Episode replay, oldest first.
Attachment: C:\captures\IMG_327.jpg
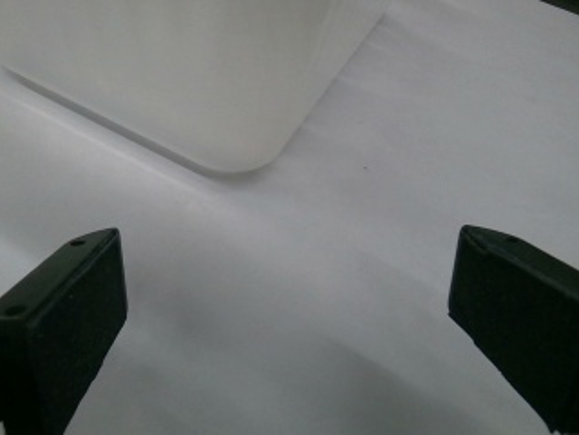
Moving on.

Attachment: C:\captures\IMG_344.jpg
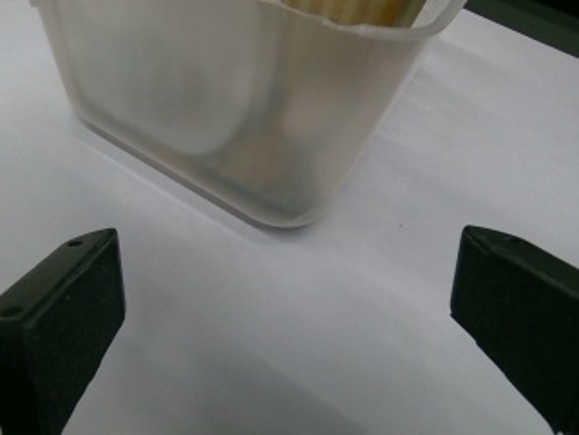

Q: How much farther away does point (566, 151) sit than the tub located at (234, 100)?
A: 14.8 cm.
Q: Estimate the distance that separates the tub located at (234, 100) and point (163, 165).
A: 5.9 cm.
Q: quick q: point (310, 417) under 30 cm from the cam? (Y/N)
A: Y.
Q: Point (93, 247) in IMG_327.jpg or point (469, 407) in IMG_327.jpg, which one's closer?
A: Point (93, 247) in IMG_327.jpg.
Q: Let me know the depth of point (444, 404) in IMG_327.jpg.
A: 11.8 cm.
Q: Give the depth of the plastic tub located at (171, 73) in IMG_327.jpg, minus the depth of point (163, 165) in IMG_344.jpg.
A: -4.9 cm.
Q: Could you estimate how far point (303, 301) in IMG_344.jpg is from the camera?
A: 14.9 cm.
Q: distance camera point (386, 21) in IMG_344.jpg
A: 10.6 cm.
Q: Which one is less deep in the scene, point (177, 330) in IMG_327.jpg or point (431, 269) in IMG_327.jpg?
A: Point (177, 330) in IMG_327.jpg.
